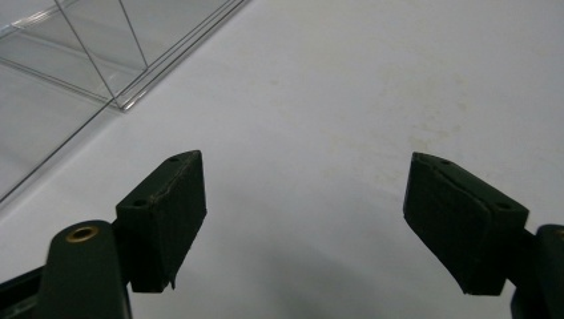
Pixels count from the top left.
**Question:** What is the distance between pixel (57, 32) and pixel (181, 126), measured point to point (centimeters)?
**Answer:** 16.0 centimeters.

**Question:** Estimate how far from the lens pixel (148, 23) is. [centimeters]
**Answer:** 24.7 centimeters.

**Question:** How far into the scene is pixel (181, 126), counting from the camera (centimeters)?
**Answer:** 17.9 centimeters.

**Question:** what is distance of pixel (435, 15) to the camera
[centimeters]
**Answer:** 26.5 centimeters.

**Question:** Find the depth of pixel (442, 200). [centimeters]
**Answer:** 7.9 centimeters.

